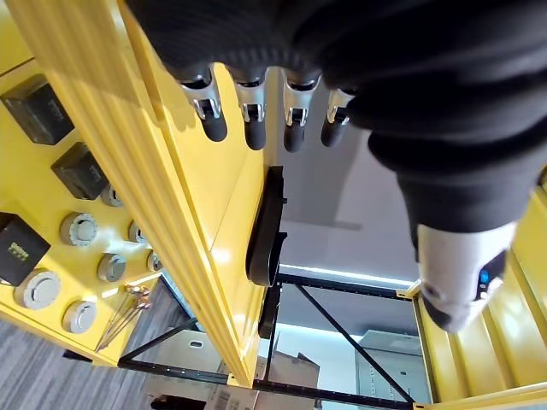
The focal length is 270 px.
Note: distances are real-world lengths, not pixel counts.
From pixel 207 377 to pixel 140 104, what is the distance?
101.1 cm

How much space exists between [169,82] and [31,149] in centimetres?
59.4

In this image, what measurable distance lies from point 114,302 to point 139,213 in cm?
83.0

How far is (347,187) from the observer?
1086 mm

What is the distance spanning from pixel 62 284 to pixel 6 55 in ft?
1.593

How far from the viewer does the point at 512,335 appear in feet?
2.140

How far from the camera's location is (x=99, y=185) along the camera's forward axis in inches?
26.37

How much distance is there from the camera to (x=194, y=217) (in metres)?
0.191

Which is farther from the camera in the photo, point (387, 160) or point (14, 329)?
point (14, 329)

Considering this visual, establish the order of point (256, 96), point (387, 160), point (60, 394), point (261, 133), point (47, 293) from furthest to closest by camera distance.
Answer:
point (60, 394)
point (47, 293)
point (261, 133)
point (256, 96)
point (387, 160)

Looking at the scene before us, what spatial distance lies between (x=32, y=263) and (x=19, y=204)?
0.385ft

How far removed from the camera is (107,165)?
158 mm

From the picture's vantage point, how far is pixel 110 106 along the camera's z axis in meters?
0.124

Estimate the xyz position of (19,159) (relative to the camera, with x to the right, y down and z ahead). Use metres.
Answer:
(-0.494, -0.117, 0.511)

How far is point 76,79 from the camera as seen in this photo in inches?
4.62

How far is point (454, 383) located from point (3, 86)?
133.3 cm

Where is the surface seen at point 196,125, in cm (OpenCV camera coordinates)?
(-5.4, -6.2, 17.6)

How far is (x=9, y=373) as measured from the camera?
733 millimetres

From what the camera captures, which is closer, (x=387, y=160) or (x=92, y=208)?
(x=387, y=160)

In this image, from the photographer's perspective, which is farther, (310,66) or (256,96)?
(256,96)

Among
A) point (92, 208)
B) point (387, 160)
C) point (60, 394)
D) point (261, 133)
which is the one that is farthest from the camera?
point (60, 394)

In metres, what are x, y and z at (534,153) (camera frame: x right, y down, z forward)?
(0.050, -0.013, 0.052)

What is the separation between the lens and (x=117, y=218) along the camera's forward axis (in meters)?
0.809
